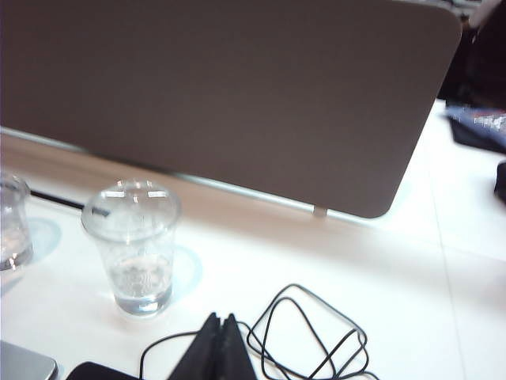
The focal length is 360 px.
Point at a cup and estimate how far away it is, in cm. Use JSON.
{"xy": [130, 218], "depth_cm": 35.9}
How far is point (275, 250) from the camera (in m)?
0.54
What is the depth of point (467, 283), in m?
0.52
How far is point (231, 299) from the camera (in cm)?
46.2
